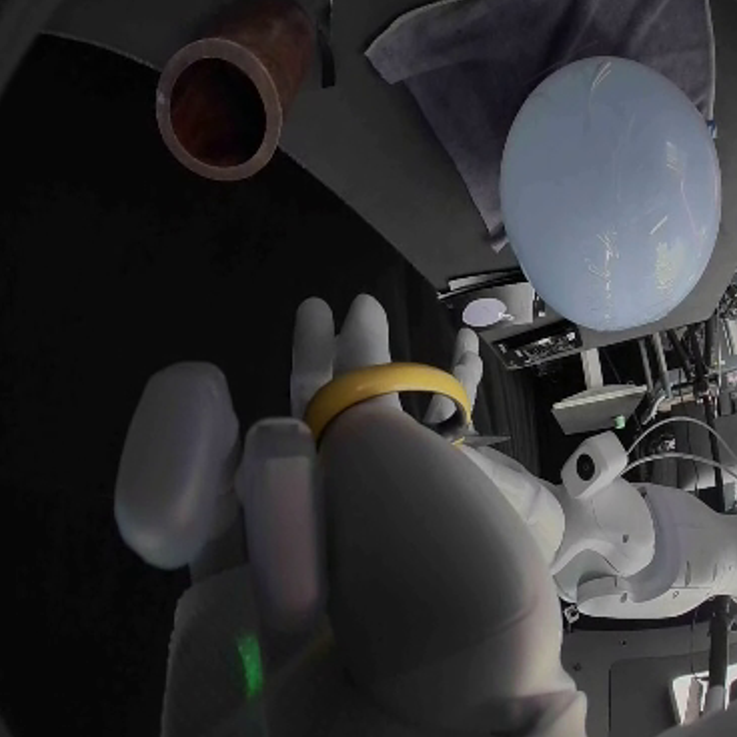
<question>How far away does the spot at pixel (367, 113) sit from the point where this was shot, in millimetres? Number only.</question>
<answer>222</answer>
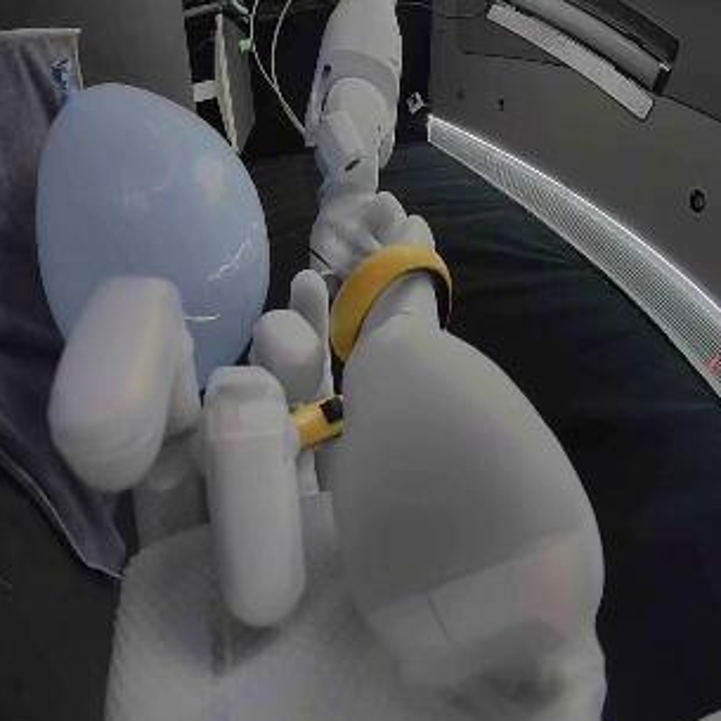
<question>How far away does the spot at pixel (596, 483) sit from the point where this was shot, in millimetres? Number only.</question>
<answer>721</answer>
